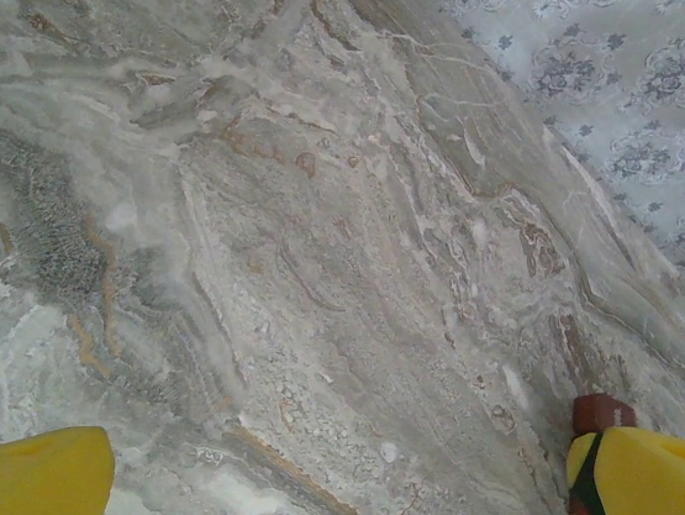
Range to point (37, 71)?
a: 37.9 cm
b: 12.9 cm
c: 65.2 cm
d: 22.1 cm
d: 22.1 cm
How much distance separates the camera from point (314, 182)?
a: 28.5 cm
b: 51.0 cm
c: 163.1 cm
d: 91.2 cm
a: 28.5 cm
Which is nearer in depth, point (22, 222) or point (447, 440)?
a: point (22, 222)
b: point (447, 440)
a: point (22, 222)
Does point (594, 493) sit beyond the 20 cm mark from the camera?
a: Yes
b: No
a: Yes
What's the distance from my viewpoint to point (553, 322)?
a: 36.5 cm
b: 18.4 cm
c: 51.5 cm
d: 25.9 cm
a: 36.5 cm
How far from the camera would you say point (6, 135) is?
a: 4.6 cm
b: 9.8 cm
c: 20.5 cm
c: 20.5 cm
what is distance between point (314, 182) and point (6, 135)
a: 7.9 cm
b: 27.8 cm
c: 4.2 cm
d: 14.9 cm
d: 14.9 cm
